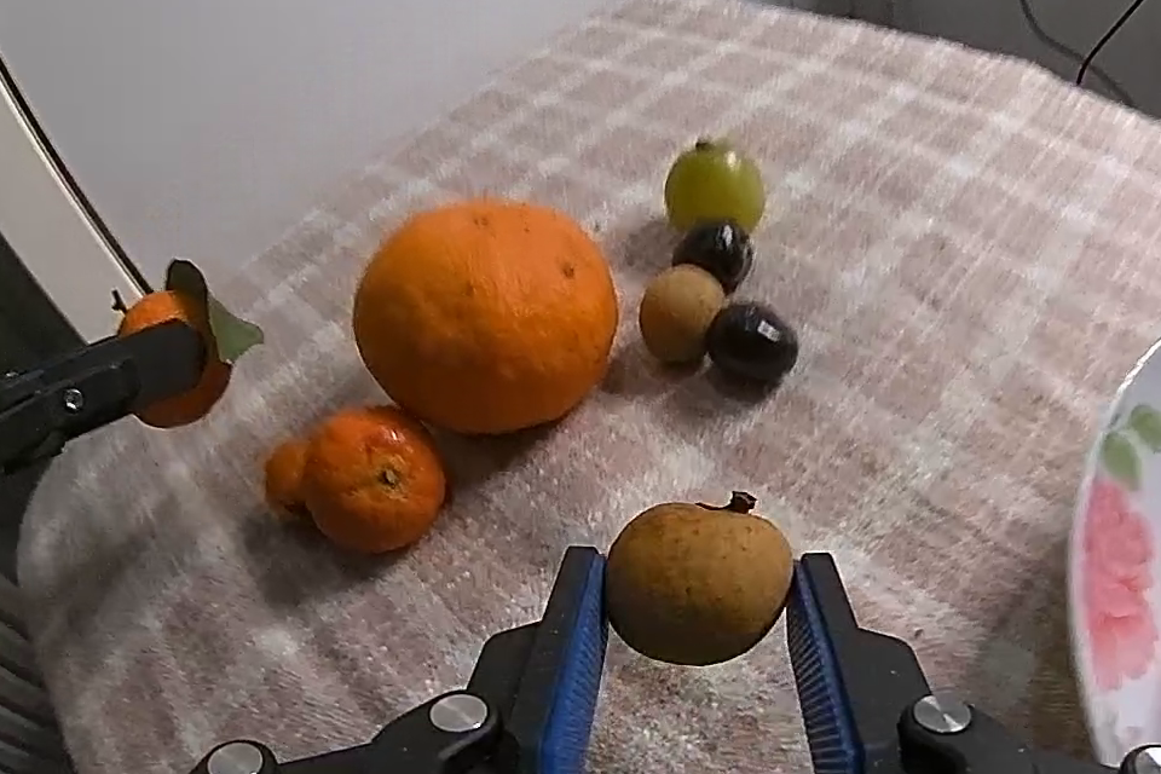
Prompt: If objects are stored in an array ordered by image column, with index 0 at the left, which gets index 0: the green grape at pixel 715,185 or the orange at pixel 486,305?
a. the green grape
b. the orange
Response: b

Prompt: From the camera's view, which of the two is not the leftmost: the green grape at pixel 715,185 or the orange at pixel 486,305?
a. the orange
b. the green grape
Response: b

